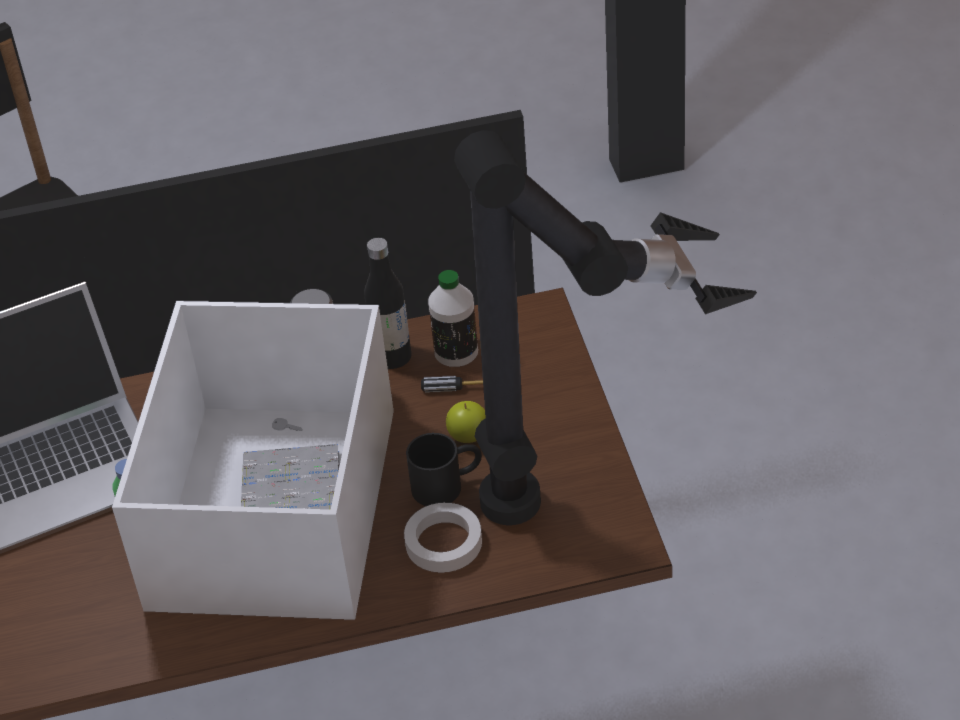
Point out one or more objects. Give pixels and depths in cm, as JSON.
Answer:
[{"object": "bottle", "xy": [388, 304], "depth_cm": 293.5}, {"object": "screwdriver", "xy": [445, 384], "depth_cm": 297.1}]

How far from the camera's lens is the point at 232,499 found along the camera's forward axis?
2851 mm

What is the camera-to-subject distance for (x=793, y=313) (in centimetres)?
437.7

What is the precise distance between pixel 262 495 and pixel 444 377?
1.133 feet

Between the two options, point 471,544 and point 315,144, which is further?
point 315,144

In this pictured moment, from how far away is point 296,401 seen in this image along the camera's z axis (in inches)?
116.45

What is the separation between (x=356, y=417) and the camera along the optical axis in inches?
104.58

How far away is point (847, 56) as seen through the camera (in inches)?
198.87

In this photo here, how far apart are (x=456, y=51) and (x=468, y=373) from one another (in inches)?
91.87

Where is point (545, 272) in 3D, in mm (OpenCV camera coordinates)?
(153, -204, 4532)

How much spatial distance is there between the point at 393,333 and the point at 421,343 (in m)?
0.097

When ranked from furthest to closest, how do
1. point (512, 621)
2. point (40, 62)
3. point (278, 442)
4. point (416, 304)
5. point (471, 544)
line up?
1. point (40, 62)
2. point (512, 621)
3. point (416, 304)
4. point (278, 442)
5. point (471, 544)

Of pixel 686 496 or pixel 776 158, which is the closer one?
pixel 686 496

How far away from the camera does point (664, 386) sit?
4240mm

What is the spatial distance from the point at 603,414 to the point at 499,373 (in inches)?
14.84

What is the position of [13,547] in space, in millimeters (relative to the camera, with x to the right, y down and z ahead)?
(-674, 271, 2811)

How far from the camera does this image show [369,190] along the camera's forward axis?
3.270 metres

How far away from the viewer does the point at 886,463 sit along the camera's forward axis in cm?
403.7
